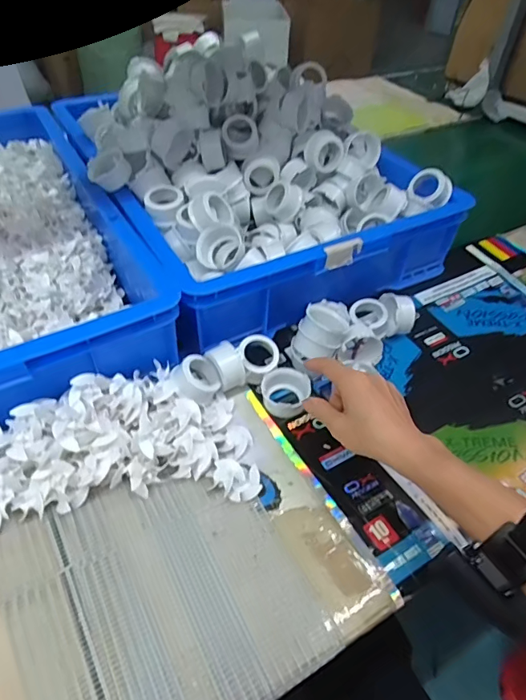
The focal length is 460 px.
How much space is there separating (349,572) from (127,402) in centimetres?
25.8

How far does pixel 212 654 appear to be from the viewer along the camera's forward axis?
35.4 cm

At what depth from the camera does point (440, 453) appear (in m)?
0.380

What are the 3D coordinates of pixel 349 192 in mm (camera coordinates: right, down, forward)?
(123, -226, 664)

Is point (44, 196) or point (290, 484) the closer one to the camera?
point (290, 484)

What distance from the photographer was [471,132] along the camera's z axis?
47.73 inches

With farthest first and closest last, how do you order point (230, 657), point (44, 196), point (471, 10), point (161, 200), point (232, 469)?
point (471, 10), point (44, 196), point (161, 200), point (232, 469), point (230, 657)

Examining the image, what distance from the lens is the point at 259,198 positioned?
2.170 feet

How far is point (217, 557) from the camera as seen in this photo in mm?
404

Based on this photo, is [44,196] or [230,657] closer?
[230,657]

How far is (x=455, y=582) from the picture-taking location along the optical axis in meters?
0.372

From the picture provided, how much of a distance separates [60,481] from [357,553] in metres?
0.275

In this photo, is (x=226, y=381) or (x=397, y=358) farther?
(x=397, y=358)

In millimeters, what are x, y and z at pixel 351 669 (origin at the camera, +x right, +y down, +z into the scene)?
(98, 355, 515)

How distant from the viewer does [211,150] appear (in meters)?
0.608

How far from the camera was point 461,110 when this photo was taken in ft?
3.785

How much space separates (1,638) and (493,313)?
656 mm

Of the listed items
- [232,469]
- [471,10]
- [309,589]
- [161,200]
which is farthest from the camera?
[471,10]

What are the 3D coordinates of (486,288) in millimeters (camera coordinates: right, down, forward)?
(327, -90, 679)

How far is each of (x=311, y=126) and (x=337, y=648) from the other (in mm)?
637

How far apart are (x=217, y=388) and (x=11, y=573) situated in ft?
0.803

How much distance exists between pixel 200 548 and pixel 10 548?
16.5 centimetres

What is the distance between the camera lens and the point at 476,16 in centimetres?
109.7
